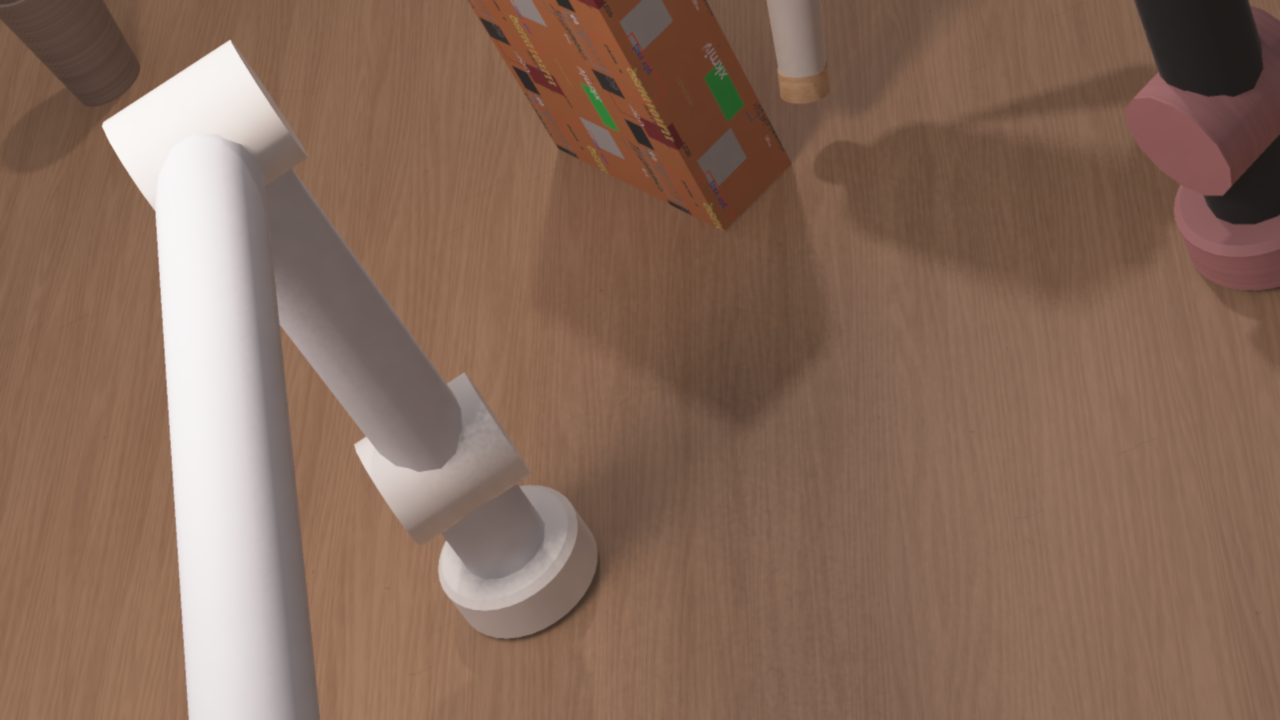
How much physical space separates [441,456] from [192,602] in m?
0.342

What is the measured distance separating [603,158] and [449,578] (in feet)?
1.096

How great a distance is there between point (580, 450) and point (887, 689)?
0.280 meters

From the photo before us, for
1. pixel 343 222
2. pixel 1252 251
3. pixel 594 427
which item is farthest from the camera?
pixel 343 222

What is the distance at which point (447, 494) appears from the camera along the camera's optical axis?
1.380 meters

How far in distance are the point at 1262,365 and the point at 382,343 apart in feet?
1.484

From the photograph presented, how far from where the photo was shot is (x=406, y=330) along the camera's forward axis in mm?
1339

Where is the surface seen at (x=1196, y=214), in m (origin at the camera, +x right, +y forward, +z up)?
(0.295, 1.406, 0.077)

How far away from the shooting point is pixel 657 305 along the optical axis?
1585mm

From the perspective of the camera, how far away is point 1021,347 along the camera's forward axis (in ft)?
4.737

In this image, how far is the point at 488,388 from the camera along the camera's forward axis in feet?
5.243

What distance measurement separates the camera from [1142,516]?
133.6 cm

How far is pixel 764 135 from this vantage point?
1594 mm

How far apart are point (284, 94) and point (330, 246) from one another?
2.104 feet

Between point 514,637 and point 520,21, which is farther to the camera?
point 520,21

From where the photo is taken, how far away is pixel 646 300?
5.222 feet

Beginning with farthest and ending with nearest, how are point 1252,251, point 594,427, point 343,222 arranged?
point 343,222, point 594,427, point 1252,251

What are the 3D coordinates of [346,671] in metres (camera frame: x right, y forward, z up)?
(-0.165, 1.492, -0.175)

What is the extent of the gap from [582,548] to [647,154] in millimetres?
275

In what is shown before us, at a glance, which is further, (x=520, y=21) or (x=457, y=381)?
(x=520, y=21)

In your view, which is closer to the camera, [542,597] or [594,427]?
[542,597]

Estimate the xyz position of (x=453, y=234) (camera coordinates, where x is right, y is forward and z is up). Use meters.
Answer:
(-0.120, 1.708, 0.081)

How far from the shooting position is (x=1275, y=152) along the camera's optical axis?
135.7 cm
